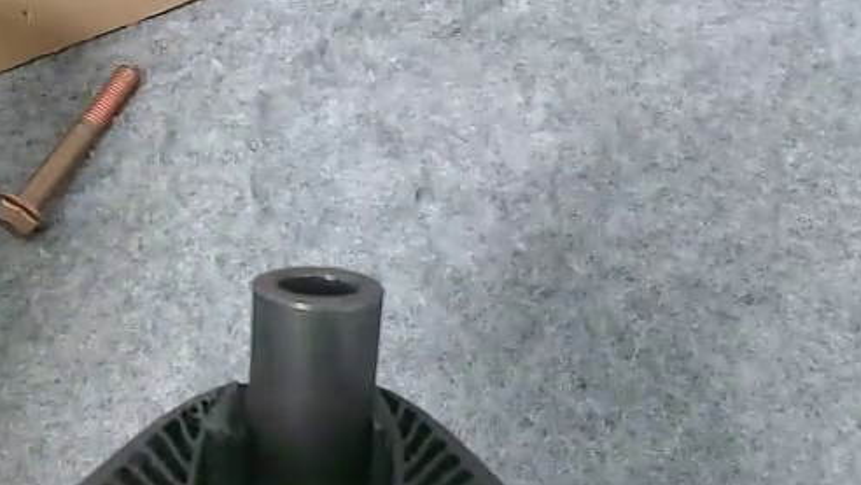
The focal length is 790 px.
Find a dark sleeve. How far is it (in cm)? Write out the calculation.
Pixel: (315, 375)
Endpoints: (245, 396), (375, 404)
Apparent size = sqrt((375 - 245)^2 + (404 - 396)^2) = 130 px
True size ≈ 2.0 cm
Depth = focal length * true size / apparent size = 790 * 2.0 / 130 = 12.2 cm
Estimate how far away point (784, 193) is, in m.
0.254
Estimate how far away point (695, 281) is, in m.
0.248
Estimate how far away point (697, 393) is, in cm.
23.5
